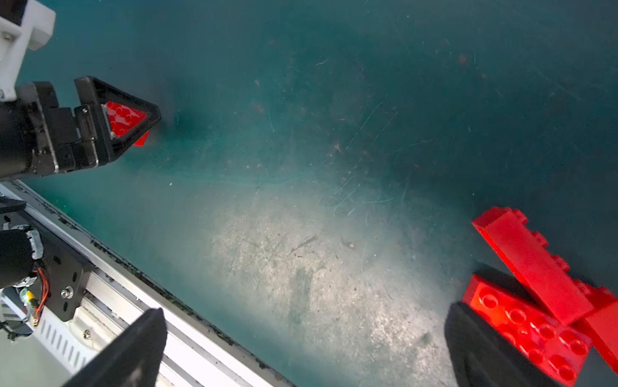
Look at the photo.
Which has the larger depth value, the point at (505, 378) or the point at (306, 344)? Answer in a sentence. The point at (306, 344) sits farther back.
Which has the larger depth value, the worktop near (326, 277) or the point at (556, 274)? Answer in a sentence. The worktop near (326, 277) sits farther back.
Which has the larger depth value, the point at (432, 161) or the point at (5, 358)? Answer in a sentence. The point at (5, 358) sits farther back.
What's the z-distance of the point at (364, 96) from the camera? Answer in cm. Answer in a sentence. That's 23.9 cm.
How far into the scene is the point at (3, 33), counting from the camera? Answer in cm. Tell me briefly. Depth: 18.5 cm.
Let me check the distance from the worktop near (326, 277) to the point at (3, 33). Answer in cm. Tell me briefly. Roughly 30.3 cm.
